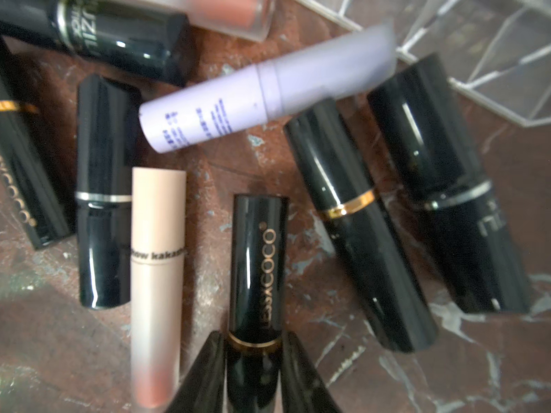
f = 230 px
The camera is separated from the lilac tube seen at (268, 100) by 74 mm.
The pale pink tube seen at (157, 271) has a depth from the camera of 78 mm.
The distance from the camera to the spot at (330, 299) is 96 mm.
